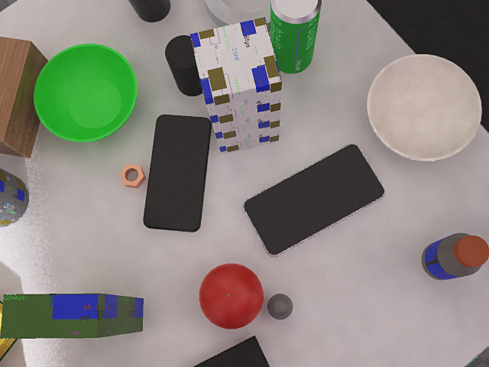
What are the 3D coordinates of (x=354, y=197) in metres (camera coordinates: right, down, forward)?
(0.128, 0.017, 0.662)

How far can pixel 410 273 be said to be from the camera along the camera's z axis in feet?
2.12

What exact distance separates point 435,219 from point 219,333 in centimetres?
28.3

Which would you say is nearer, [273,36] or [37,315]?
[37,315]

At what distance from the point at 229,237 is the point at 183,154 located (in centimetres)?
11.4

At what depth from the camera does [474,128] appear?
64.5cm

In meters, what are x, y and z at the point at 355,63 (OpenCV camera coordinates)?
(0.139, -0.150, 0.708)

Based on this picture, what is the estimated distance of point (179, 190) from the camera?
0.67 metres

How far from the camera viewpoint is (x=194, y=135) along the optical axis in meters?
0.69

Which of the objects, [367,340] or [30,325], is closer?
[30,325]

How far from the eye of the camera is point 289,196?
2.183 ft

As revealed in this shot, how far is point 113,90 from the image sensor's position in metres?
0.71

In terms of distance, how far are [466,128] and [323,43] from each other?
0.664ft

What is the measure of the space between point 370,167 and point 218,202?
186mm

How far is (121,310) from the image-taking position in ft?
1.82

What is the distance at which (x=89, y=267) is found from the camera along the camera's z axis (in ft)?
2.18

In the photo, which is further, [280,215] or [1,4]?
[1,4]
